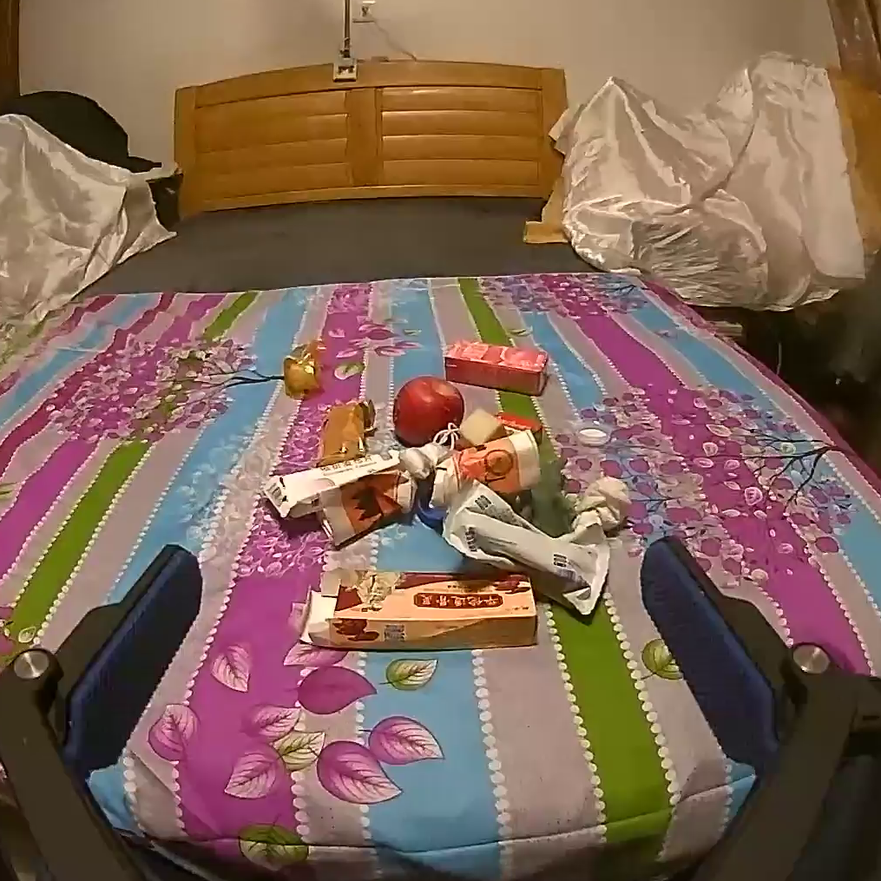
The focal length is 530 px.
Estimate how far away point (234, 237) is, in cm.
149.4
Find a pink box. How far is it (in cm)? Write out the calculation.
Pixel: (473, 364)
Opposite edges: (445, 359), (545, 373)
Size in pixels = √((545 − 445)² + (373 − 359)²) = 101 px
True size ≈ 13.5 cm
Depth = focal length × true size / size in pixels = 530 × 13.5 / 101 = 70.8 cm
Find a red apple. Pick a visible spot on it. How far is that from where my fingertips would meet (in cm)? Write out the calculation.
Where the fingertips would meet: at (422, 541), depth ≈ 13.1 cm
Red apple: at (425, 403), depth ≈ 56.6 cm
Ahead = object depth − fingertip depth = 56.6 − 13.1 = 43.5 cm
Right of the fingertips ≈ 0.2 cm
Down from the fingertips ≈ -3.4 cm
Straight-line distance = √(ahead² + right² + down²) = √(43.5² + 0.2² + (-3.4)²) = 43.6 cm
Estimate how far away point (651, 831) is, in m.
0.225
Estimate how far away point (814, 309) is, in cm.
131.1
